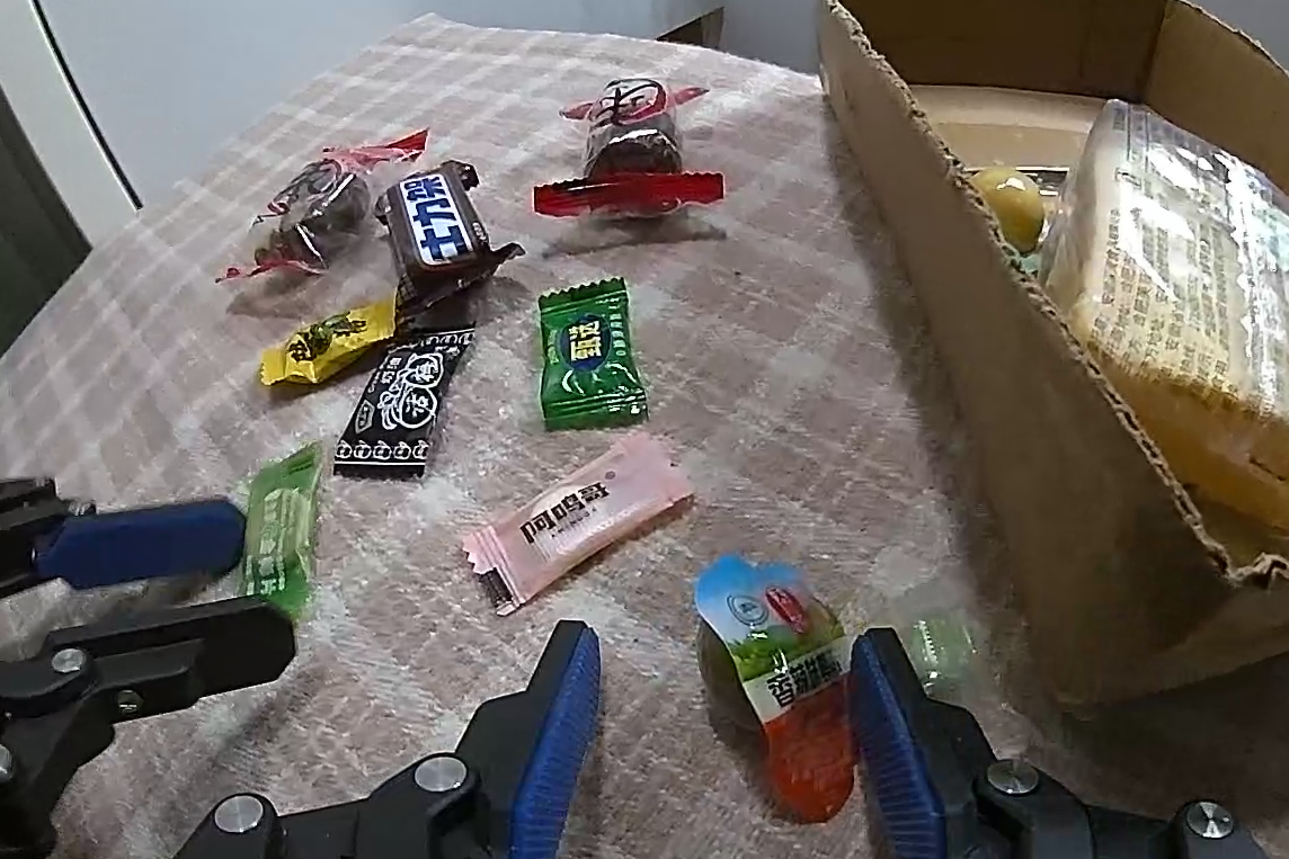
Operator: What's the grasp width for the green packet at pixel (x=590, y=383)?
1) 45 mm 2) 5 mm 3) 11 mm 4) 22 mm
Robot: 4
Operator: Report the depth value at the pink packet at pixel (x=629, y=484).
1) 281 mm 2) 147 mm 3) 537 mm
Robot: 2
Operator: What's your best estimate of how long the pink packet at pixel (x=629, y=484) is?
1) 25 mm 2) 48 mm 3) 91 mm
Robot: 2
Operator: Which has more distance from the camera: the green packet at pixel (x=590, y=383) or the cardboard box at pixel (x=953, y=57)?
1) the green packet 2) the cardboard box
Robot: 2
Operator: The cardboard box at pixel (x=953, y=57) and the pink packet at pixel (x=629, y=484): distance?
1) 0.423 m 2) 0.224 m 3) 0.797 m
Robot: 2
